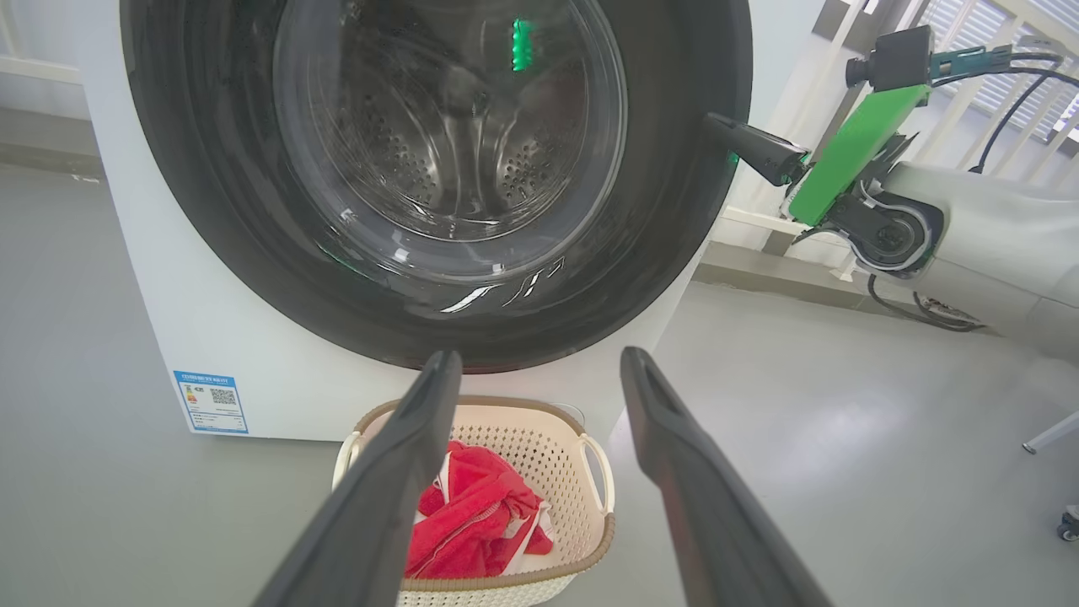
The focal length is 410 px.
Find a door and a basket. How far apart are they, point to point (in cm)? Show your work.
Door: pixel (674, 210), depth ≈ 38.0 cm
Basket: pixel (540, 421), depth ≈ 55.3 cm
Gap across the image ≈ 27.9 cm
Depth gap = 55.3 − 38.0 = 17.3 cm
Total distance = √(gap across the image² + depth gap²) = √(27.9² + 17.3²) = 32.8 cm
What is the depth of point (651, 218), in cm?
38.8
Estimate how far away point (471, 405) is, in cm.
52.8
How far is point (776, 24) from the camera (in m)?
0.345
